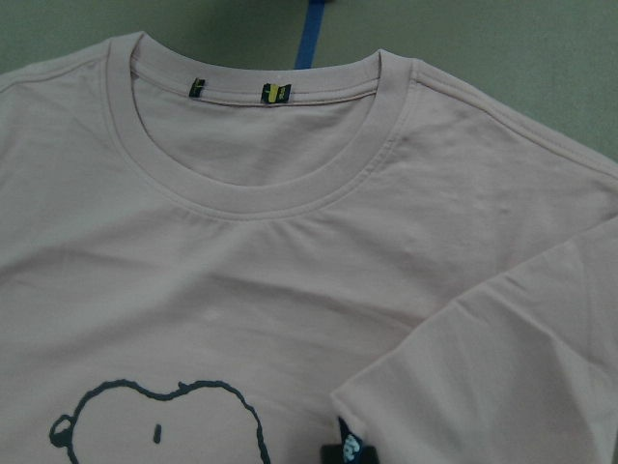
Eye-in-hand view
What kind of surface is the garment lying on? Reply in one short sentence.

It is lying on a flat, dull green surface.

Let me know the depth of the collar near 252,198. Measure in inches. Return JSON.

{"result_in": 9.8}

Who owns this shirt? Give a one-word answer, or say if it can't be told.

Unknown

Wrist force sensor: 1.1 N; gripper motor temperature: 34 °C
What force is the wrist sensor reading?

1.1 N

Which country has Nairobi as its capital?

Kenya

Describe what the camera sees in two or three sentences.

A pale pinkish T-shirt with a round neck is laid out flat, with one sleeve folded across its front. A black line drawing, like a cartoon head, is printed on the chest. Small dark labels with yellow marks show inside the neckline.

